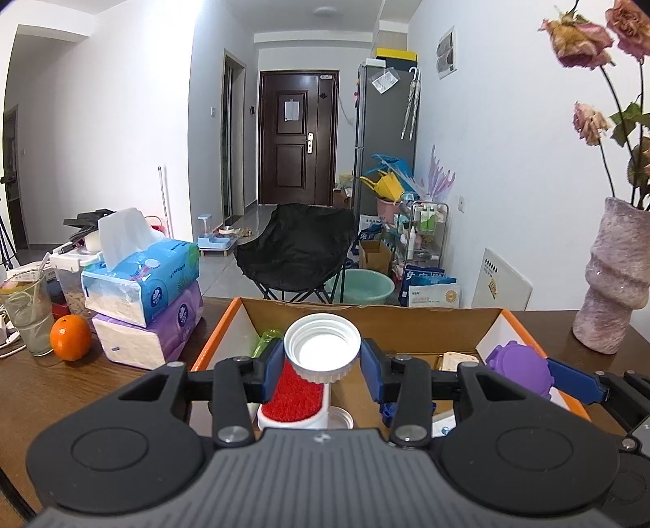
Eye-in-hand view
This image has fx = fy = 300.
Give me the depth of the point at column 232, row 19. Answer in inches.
Maybe 98.2 inches.
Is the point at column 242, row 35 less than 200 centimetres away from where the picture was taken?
No
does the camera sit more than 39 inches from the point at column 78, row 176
Yes
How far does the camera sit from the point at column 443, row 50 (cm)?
Close to 160.4 centimetres.
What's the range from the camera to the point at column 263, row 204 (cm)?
The depth is 456.4 centimetres.
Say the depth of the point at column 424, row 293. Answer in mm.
It's roughly 1560 millimetres from the lens.
